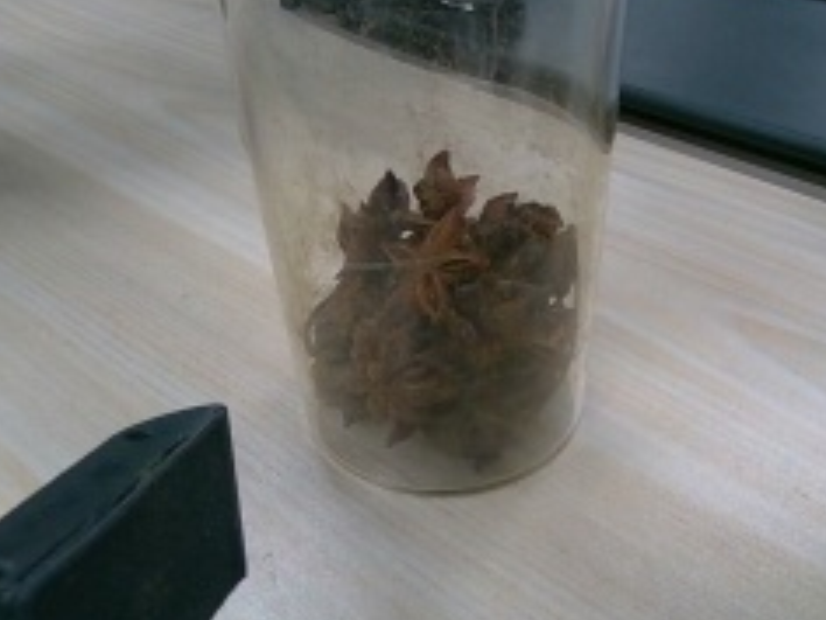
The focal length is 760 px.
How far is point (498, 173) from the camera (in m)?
0.118
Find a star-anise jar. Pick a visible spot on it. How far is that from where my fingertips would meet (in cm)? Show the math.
Where the fingertips would meet: at (576, 426), depth: about 11.2 cm
Star-anise jar: at (428, 68), depth: about 10.6 cm
Ahead = object depth - fingertip depth = 10.6 - 11.2 = -0.6 cm
Right of the fingertips: about -2.1 cm
Down from the fingertips: about -5.0 cm
Distance = sqrt(ahead^2 + right^2 + down^2) = sqrt((-0.6)^2 + (-2.1)^2 + (-5.0)^2) = 5.5 cm
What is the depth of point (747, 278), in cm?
22.2
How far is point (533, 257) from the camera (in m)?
0.130
